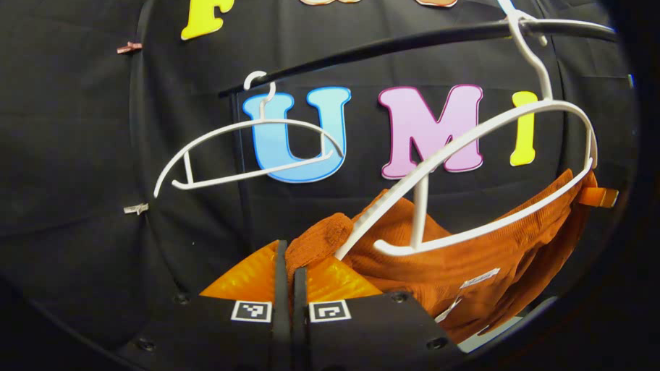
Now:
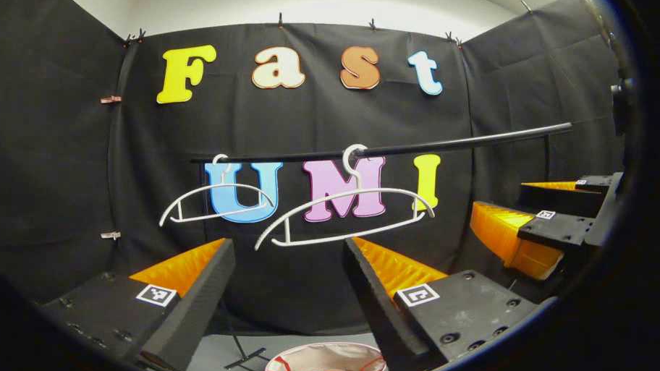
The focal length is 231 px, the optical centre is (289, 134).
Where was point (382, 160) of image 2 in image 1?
[479, 92]
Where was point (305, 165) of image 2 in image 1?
[382, 96]
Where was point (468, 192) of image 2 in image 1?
[560, 148]
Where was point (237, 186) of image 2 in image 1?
[289, 126]
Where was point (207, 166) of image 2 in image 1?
[246, 104]
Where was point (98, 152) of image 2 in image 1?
[116, 107]
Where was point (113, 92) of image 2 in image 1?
[131, 40]
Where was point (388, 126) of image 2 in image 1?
[477, 51]
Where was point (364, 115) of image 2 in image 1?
hidden
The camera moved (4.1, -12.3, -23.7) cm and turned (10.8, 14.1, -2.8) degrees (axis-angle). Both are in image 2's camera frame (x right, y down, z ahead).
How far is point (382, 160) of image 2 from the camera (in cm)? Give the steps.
Match in image 1: (479, 92)
Lens distortion: too large to triangulate
Depth ≈ 89.9 cm
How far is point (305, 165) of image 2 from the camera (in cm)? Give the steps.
Match in image 1: (382, 96)
Lens distortion: too large to triangulate
Depth ≈ 89.3 cm
